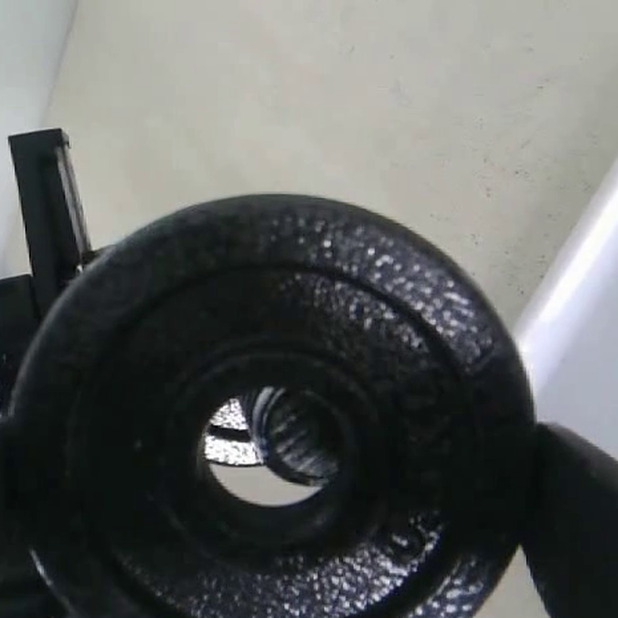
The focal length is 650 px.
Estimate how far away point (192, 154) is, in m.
0.52
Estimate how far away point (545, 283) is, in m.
0.27
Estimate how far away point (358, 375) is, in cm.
9.1
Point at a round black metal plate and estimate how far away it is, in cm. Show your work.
Location: (233, 298)
Opposite edges: (12, 417), (533, 415)
Span in pixels = √((533 − 12)² + (417 − 415)²) = 521 px
Physical span ≈ 7.2 cm
Distance = focal length × physical span ÷ span in pixels = 650 × 7.2 ÷ 521 = 9.0 cm
